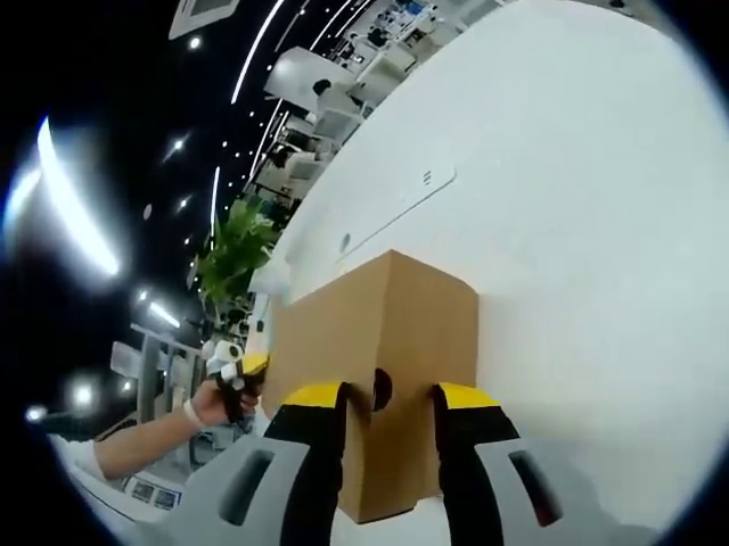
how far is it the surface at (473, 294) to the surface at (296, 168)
~2.848 metres.
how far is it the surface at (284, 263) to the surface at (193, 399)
~0.588 metres.
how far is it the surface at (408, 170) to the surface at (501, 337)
~0.294 metres.
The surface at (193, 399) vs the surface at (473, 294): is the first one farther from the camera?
Yes.
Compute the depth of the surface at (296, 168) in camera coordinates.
~2.487 metres.
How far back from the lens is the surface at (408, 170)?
~0.352 metres.
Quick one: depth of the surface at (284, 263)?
~0.810 metres.
